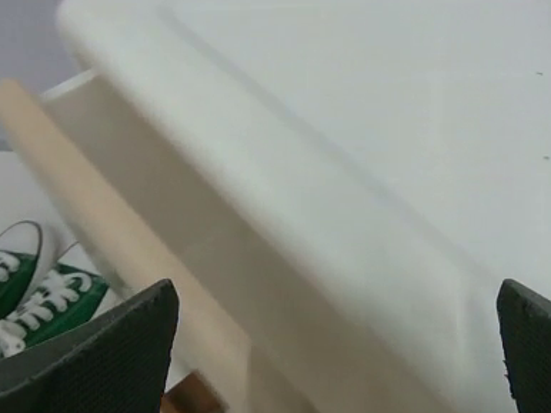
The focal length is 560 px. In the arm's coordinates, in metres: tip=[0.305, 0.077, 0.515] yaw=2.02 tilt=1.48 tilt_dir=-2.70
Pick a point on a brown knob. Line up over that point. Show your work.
Brown knob: at (189, 409)
Spot straight below the gripper: (335, 335)
Gap right in the picture: about -0.062 m
Gap up in the picture: about -0.002 m
Picture right, in the arm's axes = (cos(yaw), sin(yaw)) = (cos(2.02), sin(2.02)) = (-0.434, 0.901)
Picture up, in the arm's axes = (-sin(yaw), cos(yaw)) = (-0.901, -0.434)
Move = gap right * picture right + gap up * picture up = -0.062 * (-0.434, 0.901) + (-0.002) * (-0.901, -0.434) = (0.029, -0.055) m
Target = tip + move = (0.305, 0.077) + (0.029, -0.055) = (0.334, 0.022) m
Distance to move = sqrt(0.029^2 + (-0.055)^2) = 0.062 m
Already lined up (within 0.02 m)? 0.062 >= 0.02, so no
